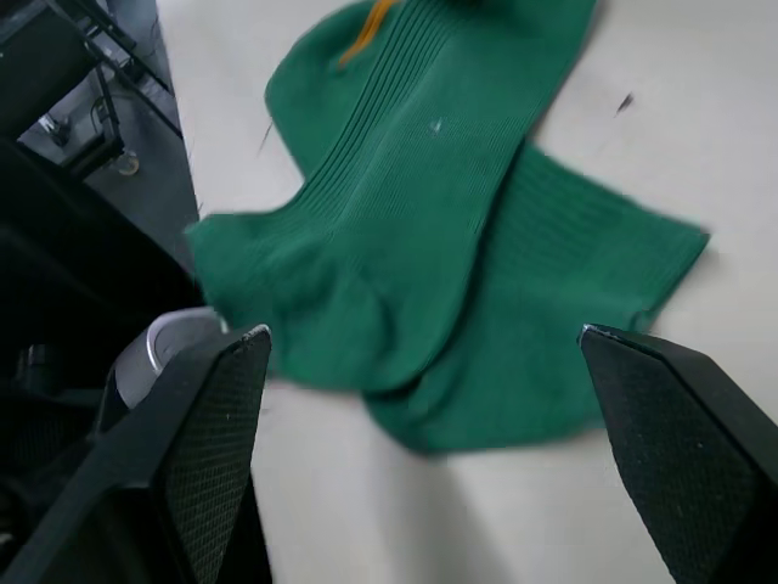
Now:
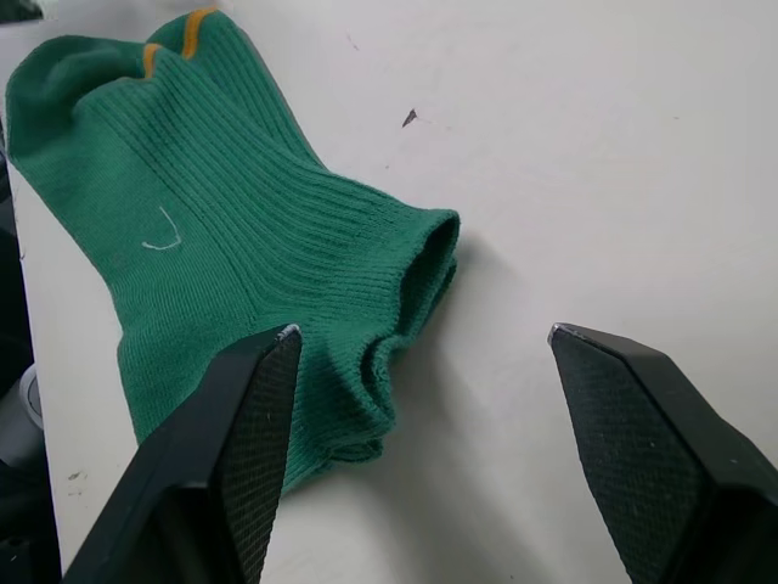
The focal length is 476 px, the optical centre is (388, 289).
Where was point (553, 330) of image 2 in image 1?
on the gripper
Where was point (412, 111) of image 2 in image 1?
[629, 95]
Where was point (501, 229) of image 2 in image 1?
[741, 215]
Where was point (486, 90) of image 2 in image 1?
[715, 78]
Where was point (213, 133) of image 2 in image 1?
[411, 102]
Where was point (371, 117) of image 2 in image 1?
[582, 98]
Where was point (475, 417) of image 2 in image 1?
hidden
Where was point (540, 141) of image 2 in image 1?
out of view
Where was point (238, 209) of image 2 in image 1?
[444, 175]
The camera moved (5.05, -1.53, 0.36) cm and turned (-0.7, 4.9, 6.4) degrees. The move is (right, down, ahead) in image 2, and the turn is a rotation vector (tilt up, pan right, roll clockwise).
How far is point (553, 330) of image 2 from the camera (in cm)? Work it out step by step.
In image 1: it moves with the camera, so can't triangulate
Depth: about 10.6 cm
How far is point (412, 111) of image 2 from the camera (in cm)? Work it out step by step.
In image 1: (629, 95)
Lens distortion: small
With the camera's turn undone = (629, 95) rotated by (0.7, -4.9, -6.4) degrees = (559, 73)
Shift in x = 559 - 412 = 147 px
Pixels from centre = 559 - 388 = 171 px
Depth = (focal length * move right - pixels from centre * move ahead) / shift = (476 * 5.05 - 171 * 0.36) / 147 = (2403.8 - 61.56) / 147 = 2342.24 / 147 = 15.9 cm
